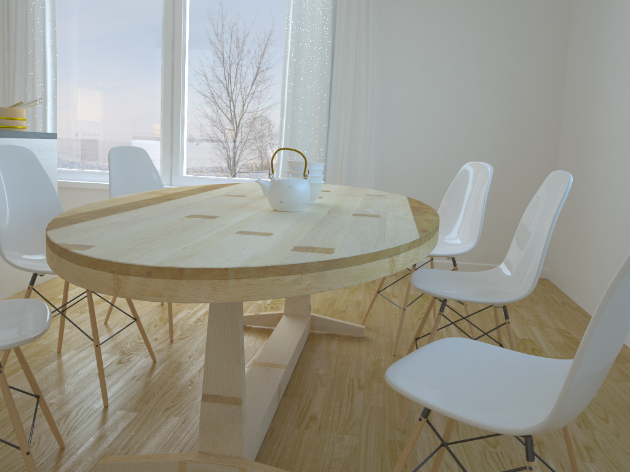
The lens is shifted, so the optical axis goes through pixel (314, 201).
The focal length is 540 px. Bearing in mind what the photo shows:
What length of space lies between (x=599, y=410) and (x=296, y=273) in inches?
64.4

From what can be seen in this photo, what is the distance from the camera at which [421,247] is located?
143cm

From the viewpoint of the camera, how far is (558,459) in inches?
67.6

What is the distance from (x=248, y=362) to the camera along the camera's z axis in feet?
7.75

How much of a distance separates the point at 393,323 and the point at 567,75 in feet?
7.75

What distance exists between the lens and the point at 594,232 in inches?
130

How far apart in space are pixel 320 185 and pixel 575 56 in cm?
269

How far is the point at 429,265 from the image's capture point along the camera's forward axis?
430 centimetres

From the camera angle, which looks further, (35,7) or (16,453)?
(35,7)

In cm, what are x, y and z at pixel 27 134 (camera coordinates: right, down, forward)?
(-171, -40, 324)

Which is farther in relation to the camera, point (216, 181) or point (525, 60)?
point (216, 181)

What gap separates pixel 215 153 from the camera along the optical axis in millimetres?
4548

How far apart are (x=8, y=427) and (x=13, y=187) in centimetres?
86

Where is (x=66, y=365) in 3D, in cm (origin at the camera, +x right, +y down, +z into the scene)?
(-102, 68, 224)

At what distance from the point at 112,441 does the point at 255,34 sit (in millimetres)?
3422

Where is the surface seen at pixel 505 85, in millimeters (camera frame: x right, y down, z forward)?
(1430, -871, 4088)

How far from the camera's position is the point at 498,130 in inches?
163

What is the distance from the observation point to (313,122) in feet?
13.8

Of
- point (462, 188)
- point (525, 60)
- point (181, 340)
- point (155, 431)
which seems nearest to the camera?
point (155, 431)

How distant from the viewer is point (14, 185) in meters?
2.09

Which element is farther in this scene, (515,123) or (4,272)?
(515,123)

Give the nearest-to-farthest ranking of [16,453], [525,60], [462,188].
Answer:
1. [16,453]
2. [462,188]
3. [525,60]

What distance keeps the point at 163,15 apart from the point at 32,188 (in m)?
2.73
